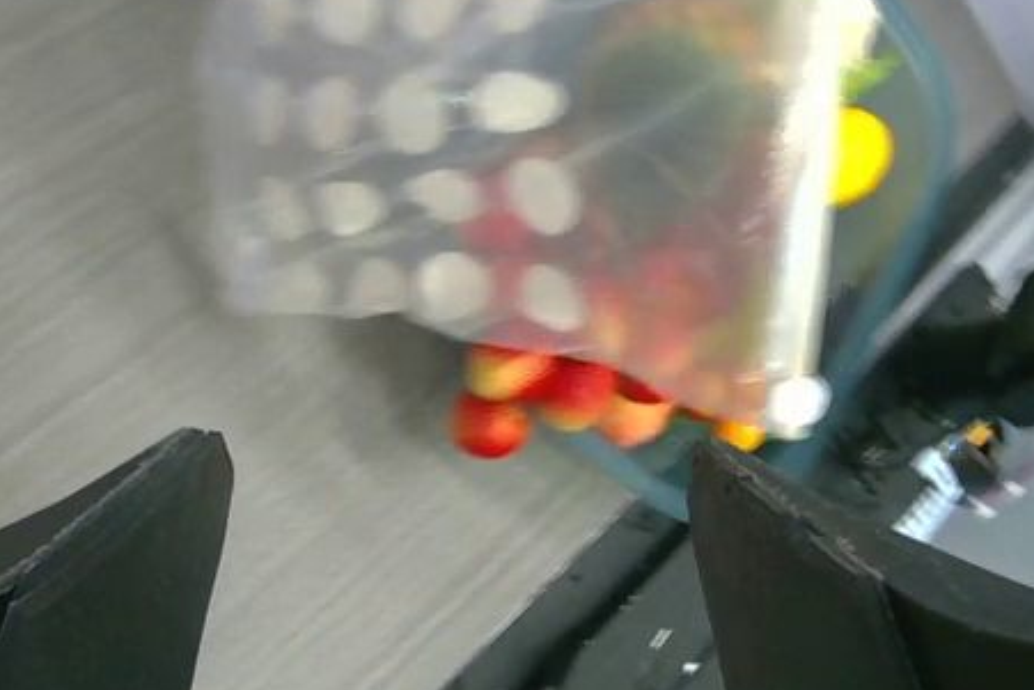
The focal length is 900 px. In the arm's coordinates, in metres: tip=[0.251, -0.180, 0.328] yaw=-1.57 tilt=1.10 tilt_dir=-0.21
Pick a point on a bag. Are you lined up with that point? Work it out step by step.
Bag: pixel (496, 83)
Spot straight below the gripper: (215, 489)
Error right in the image ~ 0.057 m
Error up in the image ~ 0.125 m
Image right, in the arm's axes = (cos(yaw), sin(yaw)) = (cos(-1.57), sin(-1.57)) = (0.001, -1.000)
Image up, in the arm's axes = (-sin(yaw), cos(yaw)) = (1.000, 0.001)
Move = error right * image right + error up * image up = 0.057 * (0.001, -1.000) + 0.125 * (1.000, 0.001) = (0.125, -0.057) m
New position = tip + move = (0.251, -0.180) + (0.125, -0.057) = (0.376, -0.237) m
Length of the move = sqrt(0.125**2 + (-0.057)**2) = 0.137 m
Lined up (within 0.02 m)? 0.137 >= 0.02, so no
